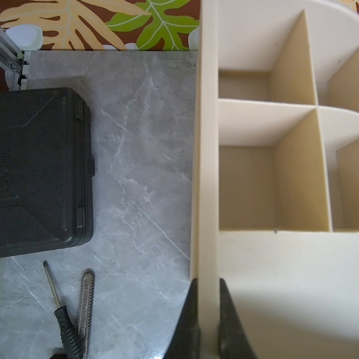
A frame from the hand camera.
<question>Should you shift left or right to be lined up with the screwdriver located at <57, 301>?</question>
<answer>left</answer>
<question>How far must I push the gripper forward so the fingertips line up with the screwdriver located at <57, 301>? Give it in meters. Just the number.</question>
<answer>0.13</answer>
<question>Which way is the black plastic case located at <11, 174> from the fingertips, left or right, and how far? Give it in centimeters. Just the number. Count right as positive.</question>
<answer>-28</answer>
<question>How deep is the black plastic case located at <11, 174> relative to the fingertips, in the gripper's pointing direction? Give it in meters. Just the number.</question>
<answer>0.19</answer>
